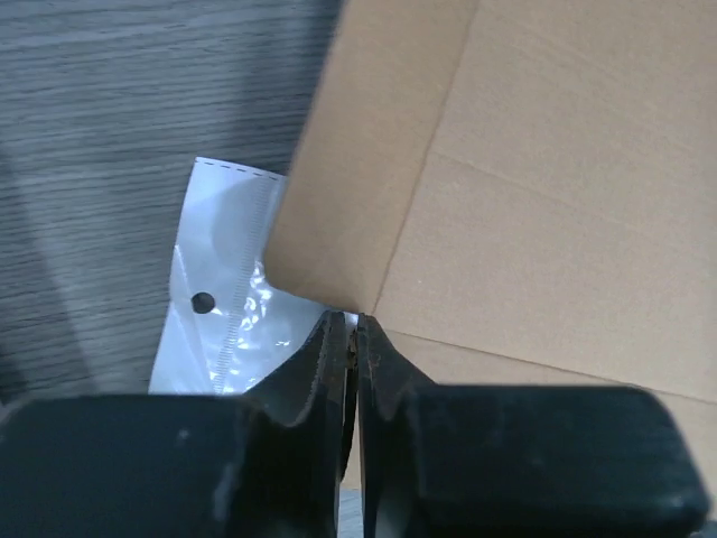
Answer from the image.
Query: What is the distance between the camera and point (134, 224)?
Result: 13.6 cm.
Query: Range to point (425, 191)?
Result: Maybe 15.7 cm.
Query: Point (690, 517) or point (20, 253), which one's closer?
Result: Point (690, 517) is closer.
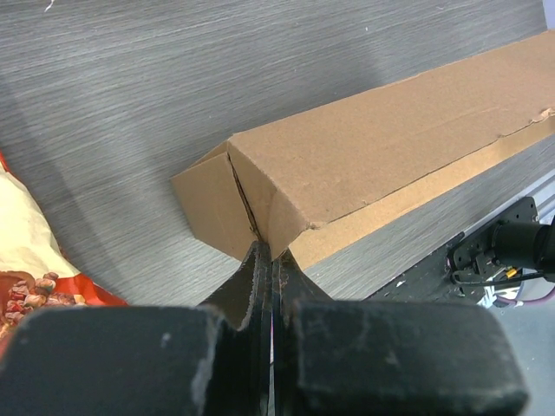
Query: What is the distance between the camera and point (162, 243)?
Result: 30.1 cm.
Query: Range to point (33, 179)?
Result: Maybe 25.9 cm.
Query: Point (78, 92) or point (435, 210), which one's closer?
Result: Point (78, 92) is closer.
